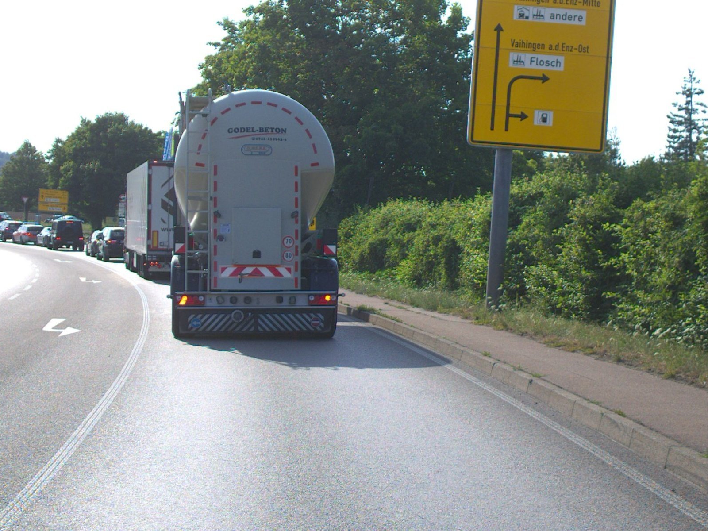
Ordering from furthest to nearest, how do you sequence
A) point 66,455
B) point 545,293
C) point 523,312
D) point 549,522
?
point 545,293 → point 523,312 → point 66,455 → point 549,522

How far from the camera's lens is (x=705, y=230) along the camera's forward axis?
60.5 feet

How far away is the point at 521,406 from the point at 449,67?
4768 cm

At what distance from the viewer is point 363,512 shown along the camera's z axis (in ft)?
28.3

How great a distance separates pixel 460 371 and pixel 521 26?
10.8 meters

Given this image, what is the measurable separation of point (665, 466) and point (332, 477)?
2.33m

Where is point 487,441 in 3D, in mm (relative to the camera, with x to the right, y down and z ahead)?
(1036, 1357, 11780)

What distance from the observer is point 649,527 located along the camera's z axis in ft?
27.2

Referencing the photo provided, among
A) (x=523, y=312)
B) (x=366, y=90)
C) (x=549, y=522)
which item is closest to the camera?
(x=549, y=522)

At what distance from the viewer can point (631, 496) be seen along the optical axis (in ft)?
30.4

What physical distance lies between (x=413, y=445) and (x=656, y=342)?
6982 millimetres

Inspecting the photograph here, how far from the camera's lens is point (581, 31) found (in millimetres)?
27302

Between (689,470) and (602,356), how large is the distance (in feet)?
28.7

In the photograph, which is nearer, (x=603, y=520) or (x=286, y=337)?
(x=603, y=520)

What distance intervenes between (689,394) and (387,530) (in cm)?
667

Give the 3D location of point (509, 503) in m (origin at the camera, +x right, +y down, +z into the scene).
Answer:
(0.93, 1.41, 9.04)

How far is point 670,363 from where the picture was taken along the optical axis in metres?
16.6

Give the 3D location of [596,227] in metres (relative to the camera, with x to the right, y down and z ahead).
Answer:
(3.57, -0.56, 22.43)

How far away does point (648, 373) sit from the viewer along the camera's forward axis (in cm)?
1643

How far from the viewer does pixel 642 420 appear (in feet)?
39.4

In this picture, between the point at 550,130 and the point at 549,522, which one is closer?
the point at 549,522

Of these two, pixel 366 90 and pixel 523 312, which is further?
pixel 366 90

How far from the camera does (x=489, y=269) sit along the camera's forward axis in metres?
30.0
